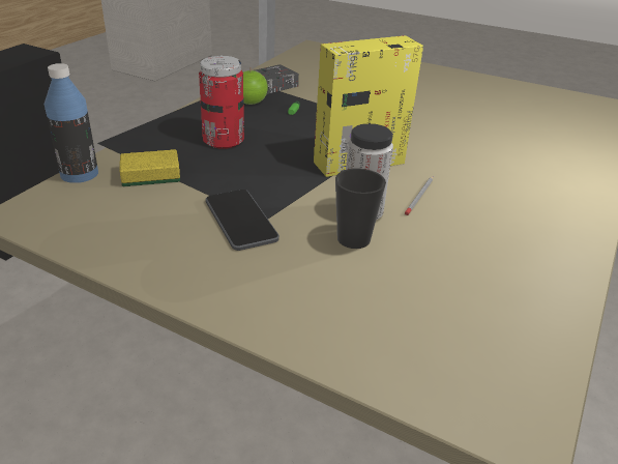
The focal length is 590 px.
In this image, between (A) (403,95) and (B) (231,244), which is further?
(A) (403,95)

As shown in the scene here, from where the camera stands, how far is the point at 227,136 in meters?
1.07

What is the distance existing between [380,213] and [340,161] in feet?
0.50

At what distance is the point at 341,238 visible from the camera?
0.85 meters

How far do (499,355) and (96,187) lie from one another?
0.67 m

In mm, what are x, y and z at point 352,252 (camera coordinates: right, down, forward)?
(61, 29, 845)

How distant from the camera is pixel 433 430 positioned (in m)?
0.60

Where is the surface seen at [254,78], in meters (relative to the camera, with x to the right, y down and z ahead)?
(-0.115, -0.320, 1.223)

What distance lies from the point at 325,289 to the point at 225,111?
0.43 m

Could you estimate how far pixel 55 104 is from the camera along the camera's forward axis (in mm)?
891

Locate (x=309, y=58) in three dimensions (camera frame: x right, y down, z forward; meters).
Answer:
(-0.001, -0.448, 1.526)

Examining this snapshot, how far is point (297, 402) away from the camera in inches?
68.32

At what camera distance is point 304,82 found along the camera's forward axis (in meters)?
1.39

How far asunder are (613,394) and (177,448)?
4.285ft

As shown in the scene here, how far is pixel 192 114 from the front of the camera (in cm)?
121.2

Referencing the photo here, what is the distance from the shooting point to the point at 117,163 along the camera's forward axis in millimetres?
1029

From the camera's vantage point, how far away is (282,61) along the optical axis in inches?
59.04

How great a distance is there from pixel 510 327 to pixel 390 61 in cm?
45.5

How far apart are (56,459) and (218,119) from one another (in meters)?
1.07

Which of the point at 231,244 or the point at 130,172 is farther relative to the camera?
the point at 130,172
